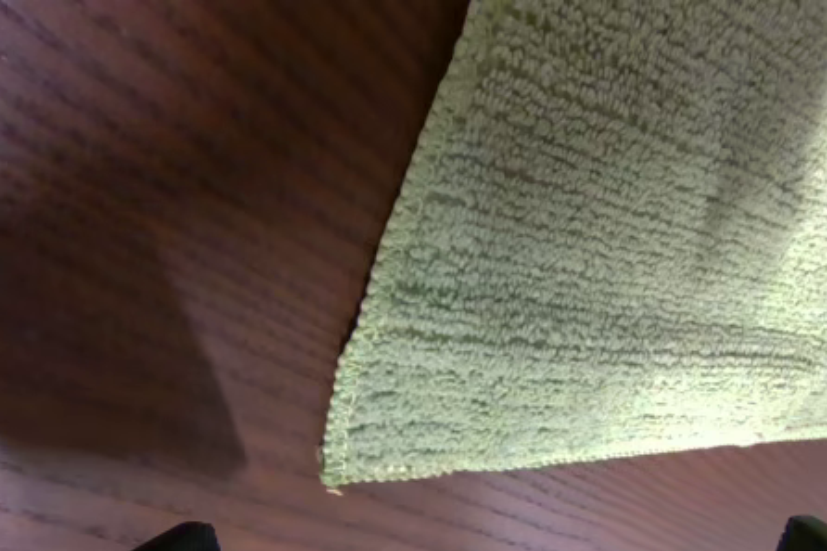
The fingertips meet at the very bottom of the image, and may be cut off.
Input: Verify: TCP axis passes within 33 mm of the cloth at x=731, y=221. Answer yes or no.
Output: No.
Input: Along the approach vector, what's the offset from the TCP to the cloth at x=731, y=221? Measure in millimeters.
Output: 67 mm.
